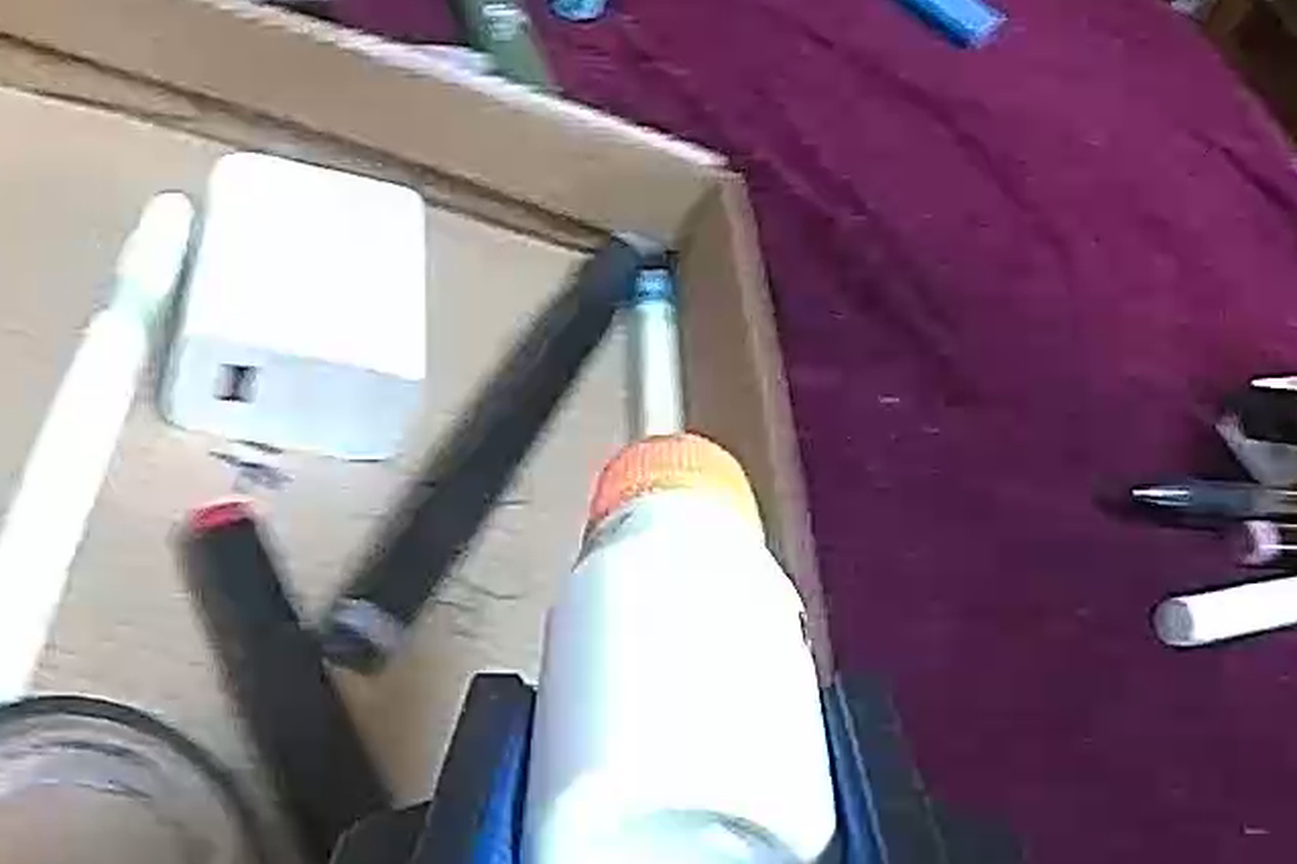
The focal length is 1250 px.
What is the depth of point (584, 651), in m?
0.11
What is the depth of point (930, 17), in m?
0.59
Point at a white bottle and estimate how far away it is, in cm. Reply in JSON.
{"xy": [677, 722], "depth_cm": 10.2}
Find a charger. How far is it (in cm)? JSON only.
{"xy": [301, 305], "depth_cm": 23.4}
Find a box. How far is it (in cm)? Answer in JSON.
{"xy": [749, 316], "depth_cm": 27.8}
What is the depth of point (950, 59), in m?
0.57
